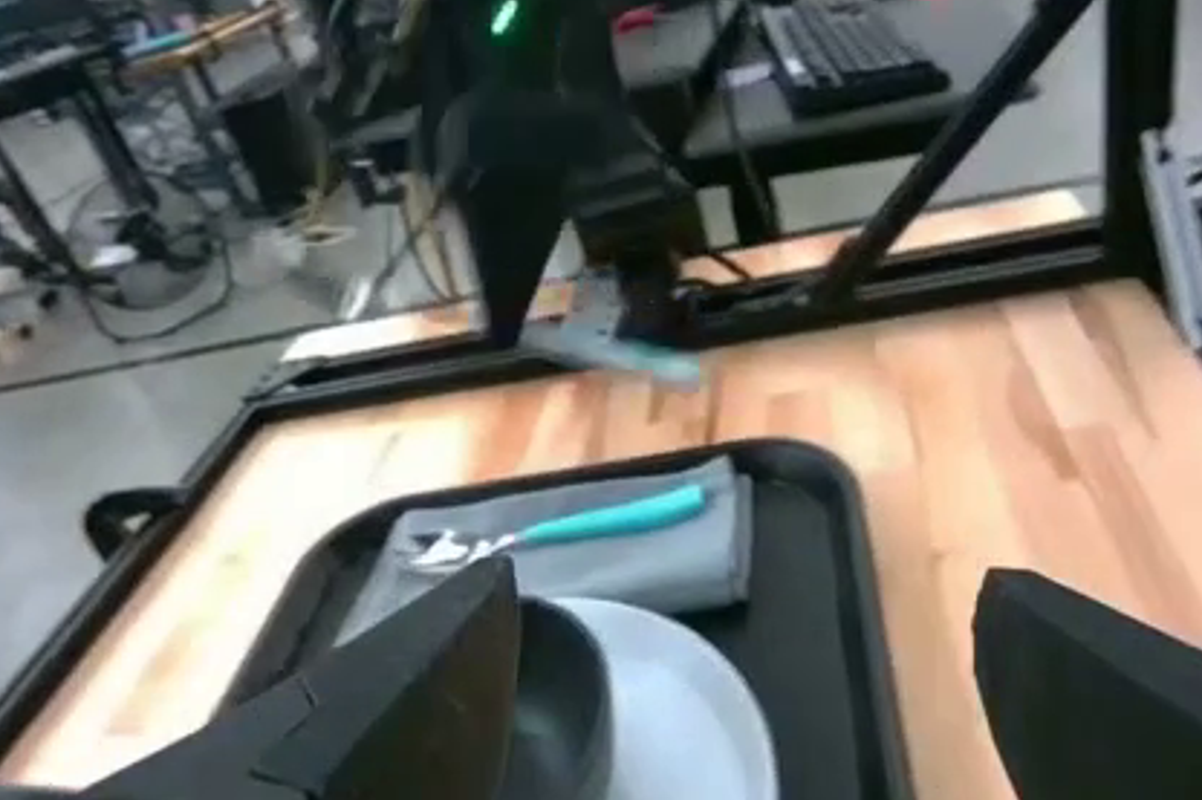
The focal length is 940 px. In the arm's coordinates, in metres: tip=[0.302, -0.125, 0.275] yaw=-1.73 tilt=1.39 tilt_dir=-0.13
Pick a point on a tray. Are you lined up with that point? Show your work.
Tray: at (827, 573)
Spot straight below the gripper: below the image
Error right in the image ≈ 0.034 m
Error up in the image ≈ 0.306 m
Image right, in the arm's axes = (cos(yaw), sin(yaw)) = (cos(-1.73), sin(-1.73)) = (-0.159, -0.987)
Image up, in the arm's axes = (-sin(yaw), cos(yaw)) = (0.987, -0.159)
Move = error right × image right + error up × image up = 0.034 × (-0.159, -0.987) + 0.306 × (0.987, -0.159) = (0.297, -0.082) m
Target = tip + move = (0.302, -0.125) + (0.297, -0.082) = (0.599, -0.207) m
Length of the move = √(0.297² + (-0.082)²) = 0.308 m
Lined up (within 0.02 m)? 0.308 ≥ 0.02, so no
